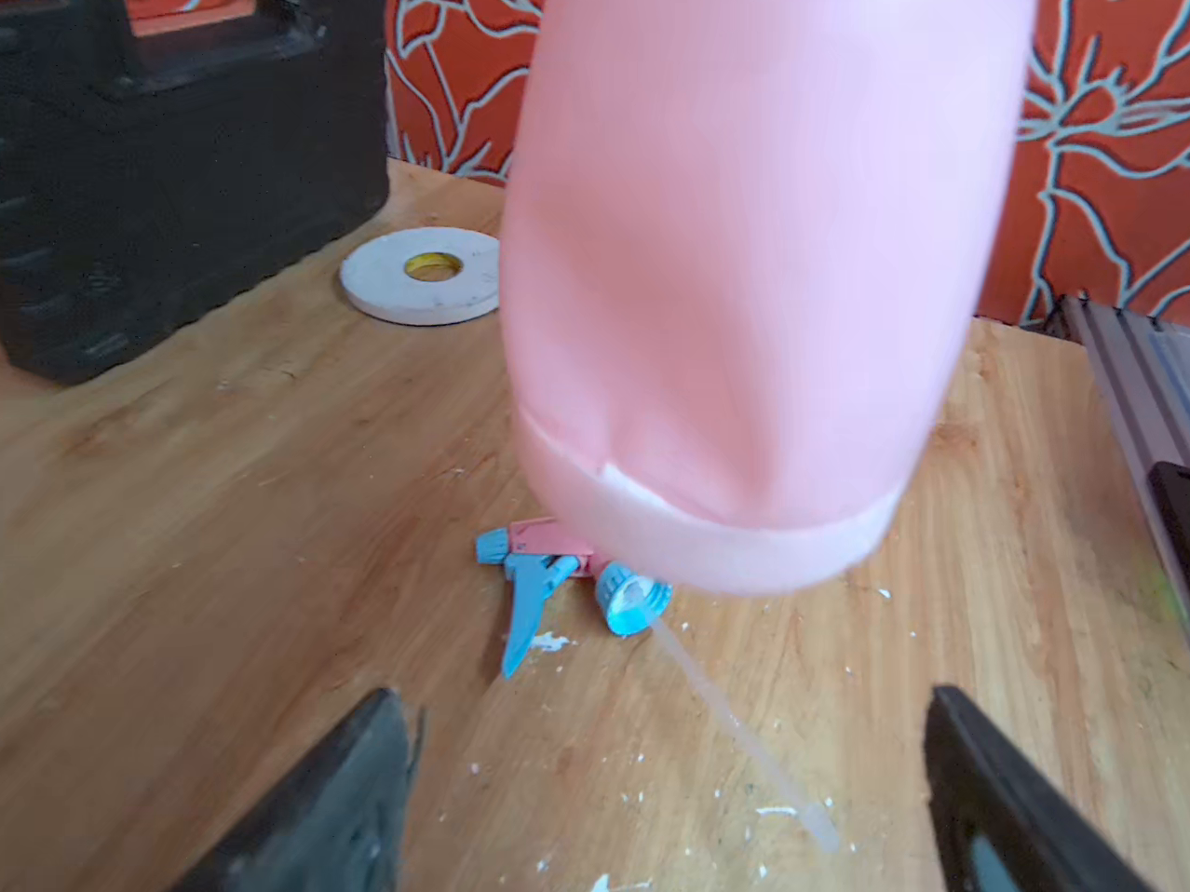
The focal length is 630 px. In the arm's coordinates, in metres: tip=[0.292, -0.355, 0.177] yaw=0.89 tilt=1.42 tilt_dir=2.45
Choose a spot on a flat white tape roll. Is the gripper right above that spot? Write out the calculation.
Flat white tape roll: at (424, 273)
Where the gripper would land: below the picture
Offset right in the picture ≈ -0.174 m
Offset up in the picture ≈ 0.370 m
Picture right, in the arm's axes = (cos(yaw), sin(yaw)) = (cos(0.89), sin(0.89)) = (0.629, 0.777)
Picture up, in the arm's axes = (-sin(yaw), cos(yaw)) = (-0.777, 0.629)
Move = offset right × picture right + offset up × picture up = -0.174 × (0.629, 0.777) + 0.370 × (-0.777, 0.629) = (-0.397, 0.098) m
New position = tip + move = (0.292, -0.355) + (-0.397, 0.098) = (-0.105, -0.257) m
Distance to move = √((-0.397)² + 0.098²) = 0.409 m
Lined up (within 0.02 m)? 0.409 ≥ 0.02, so no
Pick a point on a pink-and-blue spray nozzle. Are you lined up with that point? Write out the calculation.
Pink-and-blue spray nozzle: at (540, 574)
Where the gripper would land: below the picture
Offset right in the picture ≈ -0.046 m
Offset up in the picture ≈ 0.129 m
Picture right, in the arm's axes = (cos(yaw), sin(yaw)) = (cos(0.89), sin(0.89)) = (0.629, 0.777)
Picture up, in the arm's axes = (-sin(yaw), cos(yaw)) = (-0.777, 0.629)
Move = offset right × picture right + offset up × picture up = -0.046 × (0.629, 0.777) + 0.129 × (-0.777, 0.629) = (-0.129, 0.045) m
New position = tip + move = (0.292, -0.355) + (-0.129, 0.045) = (0.163, -0.310) m
Distance to move = √((-0.129)² + 0.045²) = 0.137 m
Lined up (within 0.02 m)? 0.137 ≥ 0.02, so no
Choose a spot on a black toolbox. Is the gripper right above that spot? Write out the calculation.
Black toolbox: at (114, 142)
Where the gripper would land: below the picture
Offset right in the picture ≈ -0.279 m
Offset up in the picture ≈ 0.266 m
Picture right, in the arm's axes = (cos(yaw), sin(yaw)) = (cos(0.89), sin(0.89)) = (0.629, 0.777)
Picture up, in the arm's axes = (-sin(yaw), cos(yaw)) = (-0.777, 0.629)
Move = offset right × picture right + offset up × picture up = -0.279 × (0.629, 0.777) + 0.266 × (-0.777, 0.629) = (-0.382, -0.049) m
New position = tip + move = (0.292, -0.355) + (-0.382, -0.049) = (-0.090, -0.404) m
Distance to move = √((-0.382)² + (-0.049)²) = 0.385 m
Lined up (within 0.02 m)? 0.385 ≥ 0.02, so no
